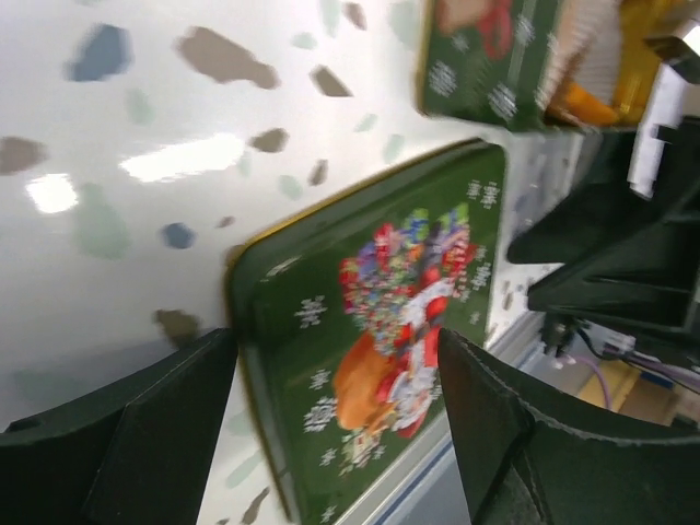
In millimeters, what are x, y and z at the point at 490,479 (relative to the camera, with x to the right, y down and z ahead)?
(29, 47, 93)

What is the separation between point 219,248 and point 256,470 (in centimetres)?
10.9

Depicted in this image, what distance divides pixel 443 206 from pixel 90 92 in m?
0.141

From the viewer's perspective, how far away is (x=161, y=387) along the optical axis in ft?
0.303

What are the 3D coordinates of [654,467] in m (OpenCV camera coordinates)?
(0.032, 0.022, 0.045)

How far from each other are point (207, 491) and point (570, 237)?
10.67 inches

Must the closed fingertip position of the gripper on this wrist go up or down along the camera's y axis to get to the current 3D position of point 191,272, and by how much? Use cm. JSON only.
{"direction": "up", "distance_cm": 2.2}

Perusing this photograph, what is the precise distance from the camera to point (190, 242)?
128 mm

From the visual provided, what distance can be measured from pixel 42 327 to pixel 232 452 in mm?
94

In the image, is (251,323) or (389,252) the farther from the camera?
(389,252)

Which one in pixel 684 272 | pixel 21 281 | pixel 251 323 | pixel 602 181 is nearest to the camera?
pixel 21 281

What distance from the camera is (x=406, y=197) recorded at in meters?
0.172

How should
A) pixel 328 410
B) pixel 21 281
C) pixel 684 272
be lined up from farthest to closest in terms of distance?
pixel 684 272, pixel 328 410, pixel 21 281

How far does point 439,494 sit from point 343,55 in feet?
1.205

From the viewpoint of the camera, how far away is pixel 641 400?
28.95 inches

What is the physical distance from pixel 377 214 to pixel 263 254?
4.8 centimetres

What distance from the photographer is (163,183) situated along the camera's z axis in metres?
0.116

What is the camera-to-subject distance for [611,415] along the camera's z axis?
77mm

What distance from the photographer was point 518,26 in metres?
0.145

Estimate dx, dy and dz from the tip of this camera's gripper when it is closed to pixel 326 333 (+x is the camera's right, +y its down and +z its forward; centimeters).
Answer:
(-0.4, 0.1, 1.6)

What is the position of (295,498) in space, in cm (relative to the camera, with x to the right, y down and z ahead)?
(-2.8, 10.6, 19.3)

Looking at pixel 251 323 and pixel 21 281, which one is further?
pixel 251 323

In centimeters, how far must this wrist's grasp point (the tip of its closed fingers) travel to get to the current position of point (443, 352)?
3.8

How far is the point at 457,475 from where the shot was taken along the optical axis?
39.1 cm

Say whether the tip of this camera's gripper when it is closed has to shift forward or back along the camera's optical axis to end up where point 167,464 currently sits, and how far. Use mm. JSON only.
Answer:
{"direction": "back", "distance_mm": 53}

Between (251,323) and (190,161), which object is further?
(251,323)

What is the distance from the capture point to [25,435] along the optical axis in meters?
0.063
